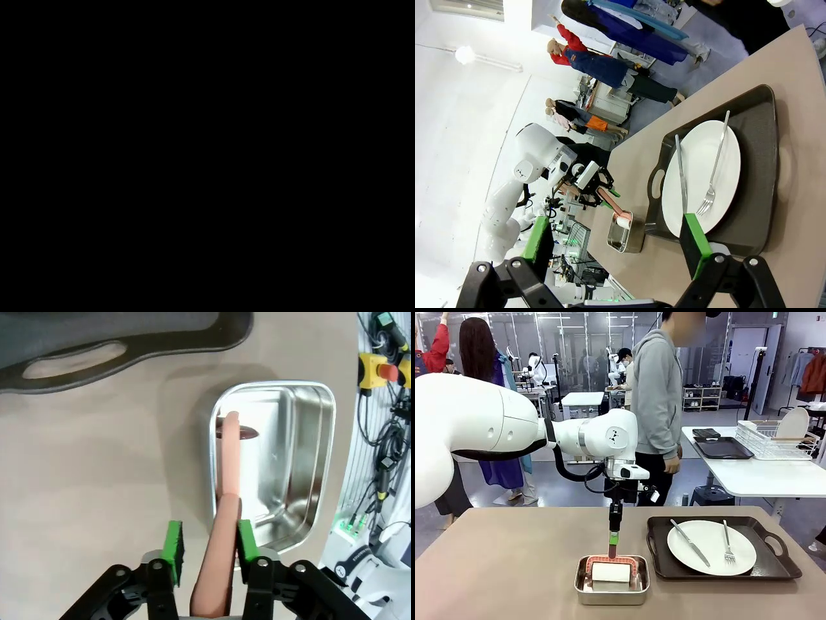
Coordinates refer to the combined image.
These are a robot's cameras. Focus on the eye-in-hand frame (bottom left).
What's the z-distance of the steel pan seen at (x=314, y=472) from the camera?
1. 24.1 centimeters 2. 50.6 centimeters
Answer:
1
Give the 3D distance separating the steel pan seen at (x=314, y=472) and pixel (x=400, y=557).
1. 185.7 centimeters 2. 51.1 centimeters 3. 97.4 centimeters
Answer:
3
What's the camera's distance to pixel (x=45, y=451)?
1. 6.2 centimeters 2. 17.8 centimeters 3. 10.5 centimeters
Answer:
2
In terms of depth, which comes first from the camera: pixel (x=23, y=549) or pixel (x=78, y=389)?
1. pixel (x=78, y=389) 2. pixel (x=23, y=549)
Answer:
1
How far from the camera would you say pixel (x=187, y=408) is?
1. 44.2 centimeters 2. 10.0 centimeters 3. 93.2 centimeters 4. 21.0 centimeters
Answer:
4
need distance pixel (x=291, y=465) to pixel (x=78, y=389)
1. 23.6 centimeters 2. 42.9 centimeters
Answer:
1
